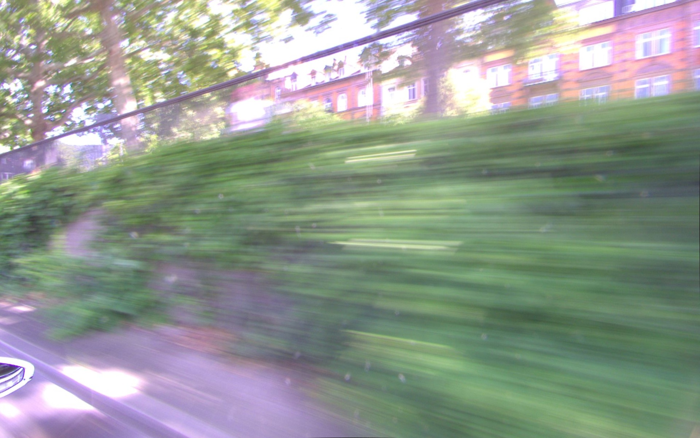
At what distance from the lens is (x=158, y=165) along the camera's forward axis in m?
3.96

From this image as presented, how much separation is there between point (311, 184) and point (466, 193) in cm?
125

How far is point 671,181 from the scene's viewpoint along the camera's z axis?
168 centimetres

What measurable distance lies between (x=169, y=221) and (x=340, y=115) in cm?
239

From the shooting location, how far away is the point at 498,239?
2202 mm

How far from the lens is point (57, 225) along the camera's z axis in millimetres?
6083

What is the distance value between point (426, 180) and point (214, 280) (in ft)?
7.45

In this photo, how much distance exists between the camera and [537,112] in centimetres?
241

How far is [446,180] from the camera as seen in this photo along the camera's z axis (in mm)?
2404

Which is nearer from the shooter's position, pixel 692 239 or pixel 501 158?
pixel 692 239

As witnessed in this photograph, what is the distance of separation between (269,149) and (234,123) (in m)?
0.84

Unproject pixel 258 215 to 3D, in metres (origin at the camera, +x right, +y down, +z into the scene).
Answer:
(-0.80, -0.08, 3.12)

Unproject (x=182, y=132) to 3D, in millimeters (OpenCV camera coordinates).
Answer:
(-2227, -1186, 4732)

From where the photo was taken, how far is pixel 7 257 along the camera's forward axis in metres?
6.59

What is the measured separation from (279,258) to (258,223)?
1.22ft

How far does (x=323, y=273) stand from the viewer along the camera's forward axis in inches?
116

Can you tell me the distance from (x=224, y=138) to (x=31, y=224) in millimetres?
5506

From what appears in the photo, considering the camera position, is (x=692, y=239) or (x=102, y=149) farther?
(x=102, y=149)

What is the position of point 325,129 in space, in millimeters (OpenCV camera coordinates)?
(-224, -836, 3232)

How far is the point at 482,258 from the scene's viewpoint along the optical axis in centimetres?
190

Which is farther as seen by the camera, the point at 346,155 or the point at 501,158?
the point at 346,155

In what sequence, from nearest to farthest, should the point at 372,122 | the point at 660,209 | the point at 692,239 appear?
the point at 692,239, the point at 660,209, the point at 372,122

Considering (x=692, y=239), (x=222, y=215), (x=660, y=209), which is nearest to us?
(x=692, y=239)
